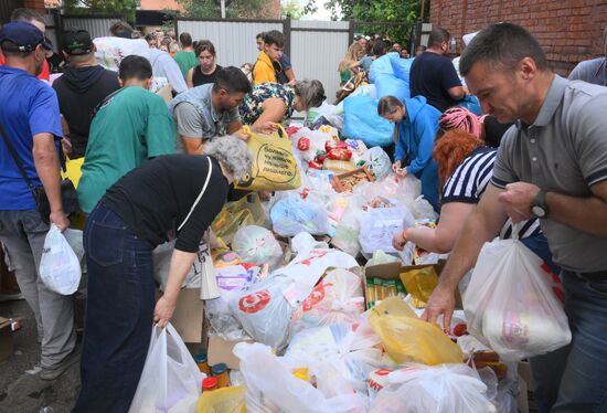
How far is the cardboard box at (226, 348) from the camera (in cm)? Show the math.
Opposite edges: (208, 341), (252, 341)
Real span ≈ 24.9 cm
Apparent span = 252 - 208 = 44 px
Focal length ≈ 490 px
Depth = focal length * real span / apparent span = 490 * 24.9 / 44 = 277.3 cm
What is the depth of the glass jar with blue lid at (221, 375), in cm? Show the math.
Opposite edges: (220, 362), (220, 387)
Real span ≈ 13.2 cm
Apparent span = 387 - 362 = 25 px
Depth = focal length * real span / apparent span = 490 * 13.2 / 25 = 258.7 cm
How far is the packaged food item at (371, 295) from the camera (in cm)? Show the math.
Opposite edges: (369, 278), (371, 308)
Real span ≈ 18.5 cm
Apparent span = sqrt((371 - 369)^2 + (308 - 278)^2) = 30 px
Depth = focal length * real span / apparent span = 490 * 18.5 / 30 = 302.2 cm
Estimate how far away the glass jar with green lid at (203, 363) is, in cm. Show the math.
Opposite edges: (199, 352), (205, 374)
Real span ≈ 12.6 cm
Apparent span = sqrt((205 - 199)^2 + (374 - 352)^2) = 23 px
Depth = focal length * real span / apparent span = 490 * 12.6 / 23 = 268.4 cm
